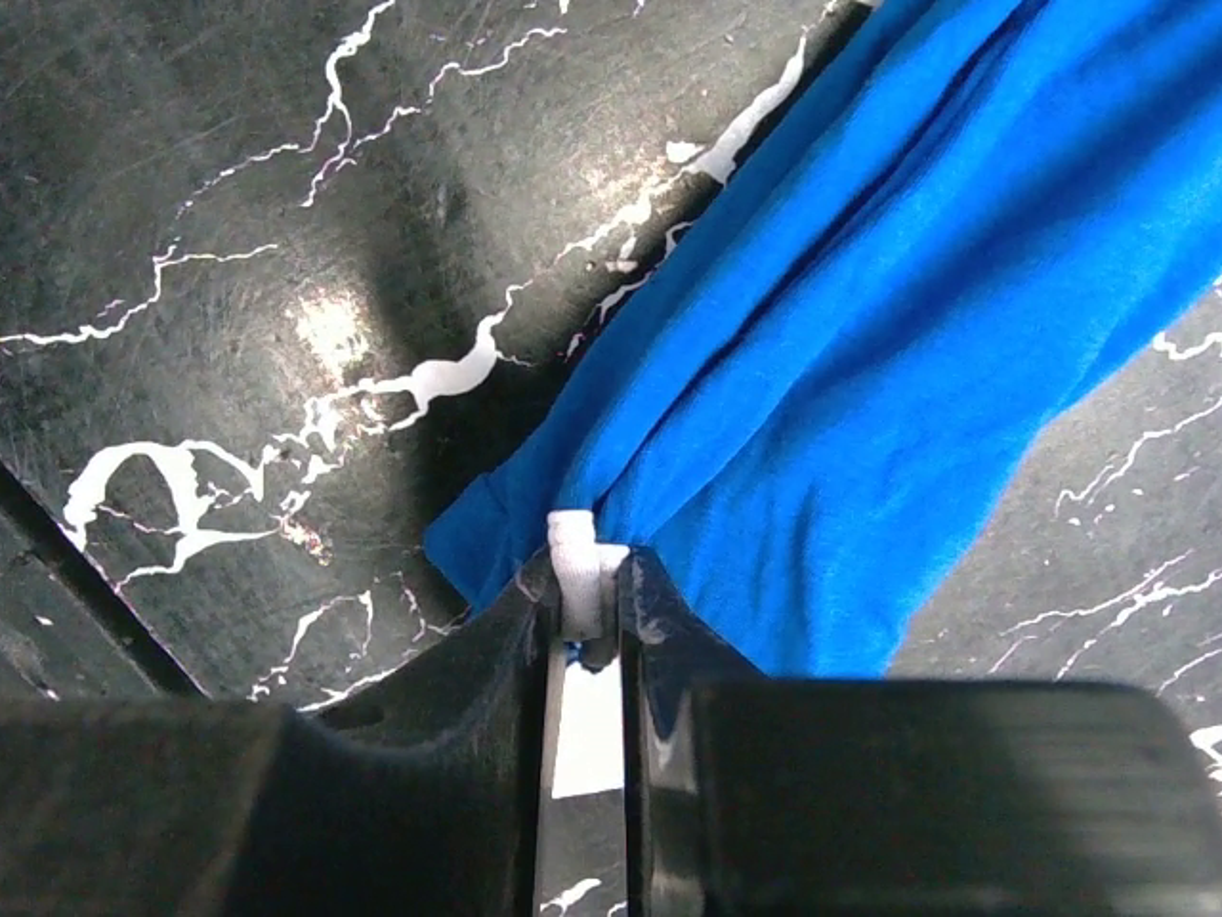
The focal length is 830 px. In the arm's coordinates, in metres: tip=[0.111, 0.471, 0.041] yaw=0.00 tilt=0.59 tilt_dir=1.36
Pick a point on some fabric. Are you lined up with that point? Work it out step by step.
Fabric: at (1033, 157)
Where the gripper would land: (590, 565)
Error right in the image ≈ 0.087 m
Error up in the image ≈ 0.071 m
Image right, in the arm's axes = (cos(yaw), sin(yaw)) = (cos(0.00), sin(0.00)) = (1.000, 0.000)
Image up, in the arm's axes = (-sin(yaw), cos(yaw)) = (0.000, 1.000)
Move = error right × image right + error up × image up = 0.087 × (1.000, 0.000) + 0.071 × (0.000, 1.000) = (0.087, 0.071) m
Target = tip + move = (0.111, 0.471) + (0.087, 0.071) = (0.198, 0.542) m
Distance to move = √(0.087² + 0.071²) = 0.112 m
Lined up (within 0.02 m)? 0.112 ≥ 0.02, so no
